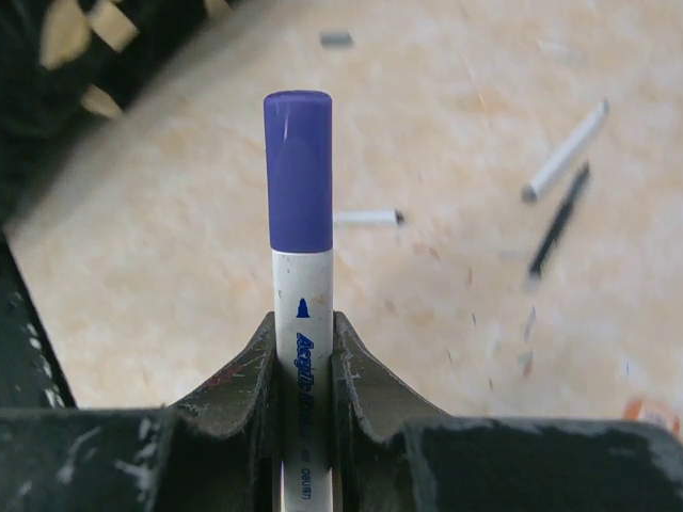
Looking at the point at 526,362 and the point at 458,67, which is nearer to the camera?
the point at 526,362

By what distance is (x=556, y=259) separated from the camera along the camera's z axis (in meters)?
0.355

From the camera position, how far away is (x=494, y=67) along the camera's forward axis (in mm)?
436

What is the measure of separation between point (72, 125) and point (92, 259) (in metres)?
0.195

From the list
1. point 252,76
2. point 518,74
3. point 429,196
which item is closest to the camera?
point 429,196

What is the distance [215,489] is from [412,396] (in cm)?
4.2

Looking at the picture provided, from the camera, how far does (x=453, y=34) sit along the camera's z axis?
0.463 metres

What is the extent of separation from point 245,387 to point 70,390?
0.398 meters

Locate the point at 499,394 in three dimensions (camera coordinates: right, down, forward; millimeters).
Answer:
(111, 97, 327)

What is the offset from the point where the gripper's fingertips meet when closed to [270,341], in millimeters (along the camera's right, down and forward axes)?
(-7, 0, -35)

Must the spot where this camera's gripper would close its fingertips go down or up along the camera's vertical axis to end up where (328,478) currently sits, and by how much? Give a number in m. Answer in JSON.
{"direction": "down", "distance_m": 0.033}

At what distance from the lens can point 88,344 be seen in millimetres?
415

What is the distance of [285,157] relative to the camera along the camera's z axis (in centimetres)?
8.5

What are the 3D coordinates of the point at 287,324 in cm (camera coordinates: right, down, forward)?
(-1.2, 1.5, 10.2)

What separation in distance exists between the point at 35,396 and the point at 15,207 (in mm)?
204

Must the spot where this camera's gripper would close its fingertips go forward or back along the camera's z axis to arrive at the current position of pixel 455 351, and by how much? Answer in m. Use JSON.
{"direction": "forward", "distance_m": 0.196}

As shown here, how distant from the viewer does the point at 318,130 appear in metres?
0.084

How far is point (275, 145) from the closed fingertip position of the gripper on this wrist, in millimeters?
76

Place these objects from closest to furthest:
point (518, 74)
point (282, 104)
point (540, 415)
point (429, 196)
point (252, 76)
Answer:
point (282, 104), point (540, 415), point (429, 196), point (518, 74), point (252, 76)

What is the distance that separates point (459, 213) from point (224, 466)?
1.175ft

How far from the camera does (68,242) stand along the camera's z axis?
18.39 inches

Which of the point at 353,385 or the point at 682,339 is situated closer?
the point at 353,385

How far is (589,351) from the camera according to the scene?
32.6 cm

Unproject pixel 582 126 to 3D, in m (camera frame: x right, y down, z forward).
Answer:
(0.199, -0.107, 0.388)

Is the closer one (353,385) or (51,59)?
(353,385)

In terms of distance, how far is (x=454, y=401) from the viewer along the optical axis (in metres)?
0.331

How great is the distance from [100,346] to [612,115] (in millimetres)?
488
